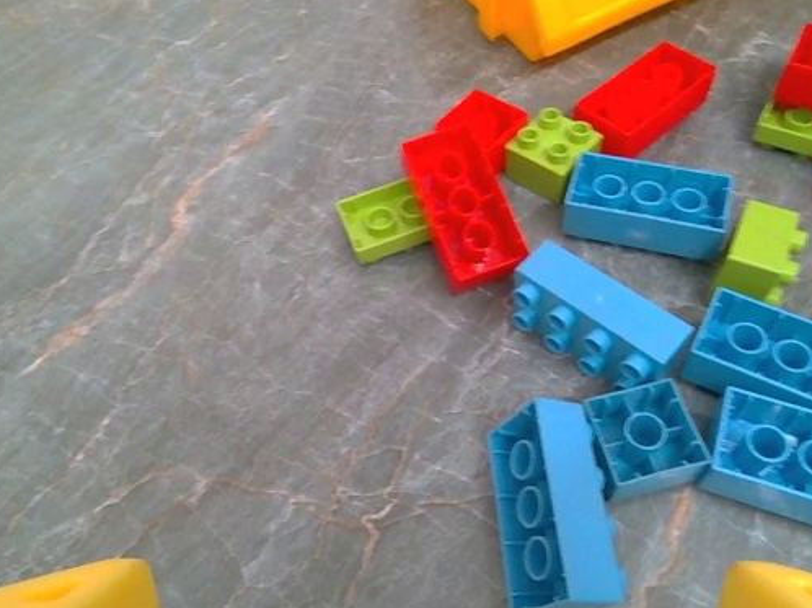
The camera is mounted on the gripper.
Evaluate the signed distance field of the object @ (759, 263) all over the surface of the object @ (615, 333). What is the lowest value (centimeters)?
3
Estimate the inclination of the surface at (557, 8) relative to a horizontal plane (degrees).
50
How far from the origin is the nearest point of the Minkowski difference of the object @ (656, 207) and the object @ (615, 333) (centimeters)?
3
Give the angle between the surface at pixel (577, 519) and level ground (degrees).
29
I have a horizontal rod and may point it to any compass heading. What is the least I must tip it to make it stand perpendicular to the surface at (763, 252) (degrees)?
89
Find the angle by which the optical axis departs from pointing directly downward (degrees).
35
